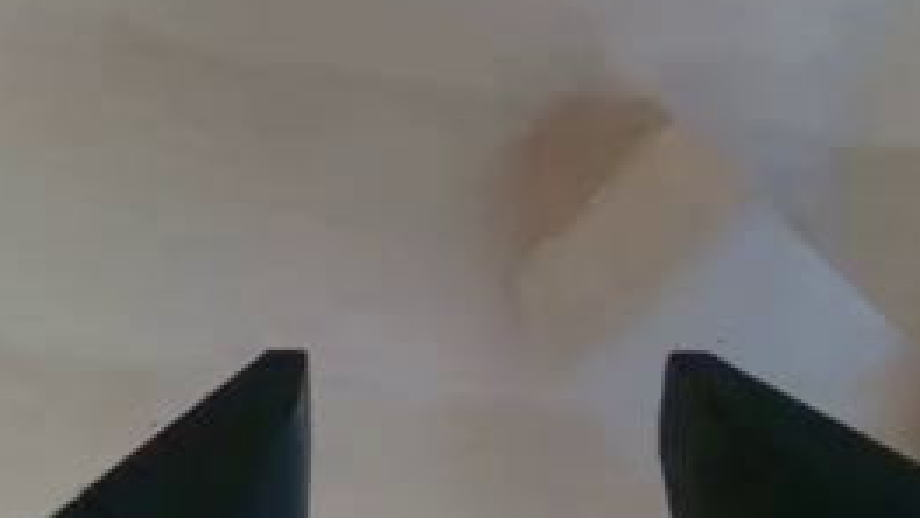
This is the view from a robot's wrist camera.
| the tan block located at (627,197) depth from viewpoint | 14.1 centimeters |
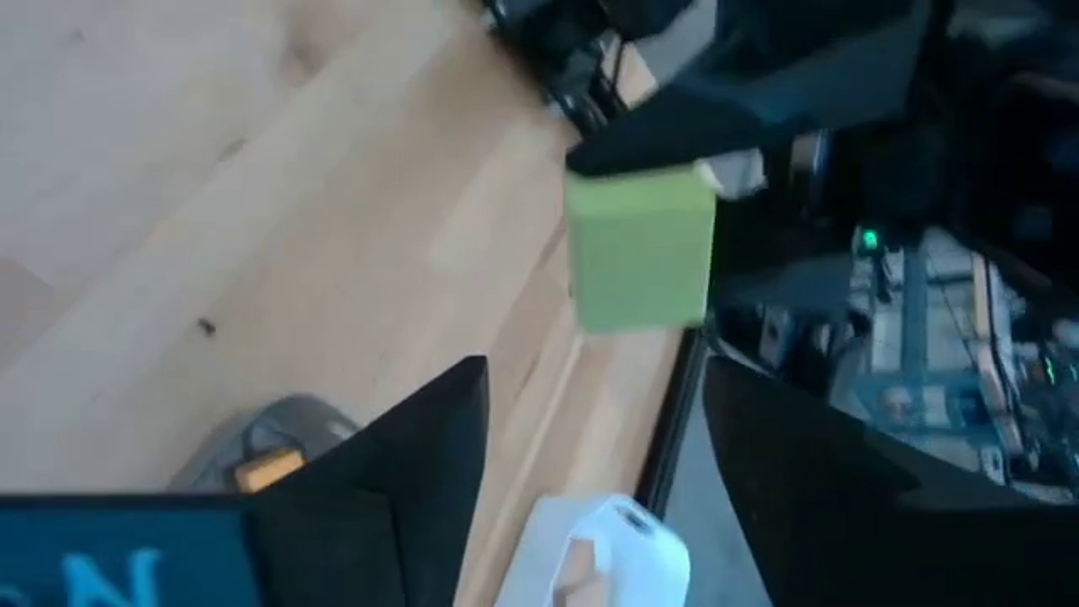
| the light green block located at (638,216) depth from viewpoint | 11.6 centimeters |
